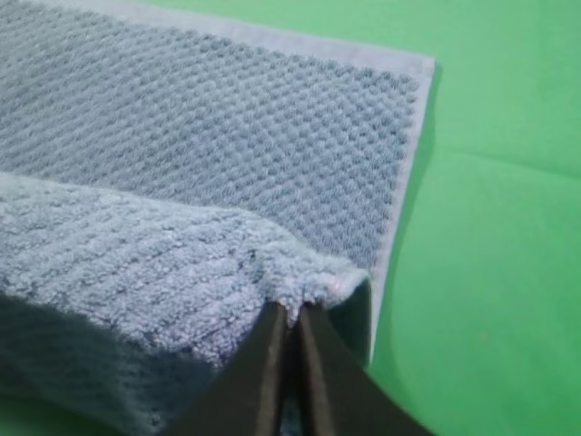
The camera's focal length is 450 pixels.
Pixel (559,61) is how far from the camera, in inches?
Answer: 11.1 inches.
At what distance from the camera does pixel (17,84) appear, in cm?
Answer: Depth: 27.3 centimeters.
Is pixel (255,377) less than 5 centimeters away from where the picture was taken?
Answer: nope
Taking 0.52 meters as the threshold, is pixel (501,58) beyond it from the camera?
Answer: nope
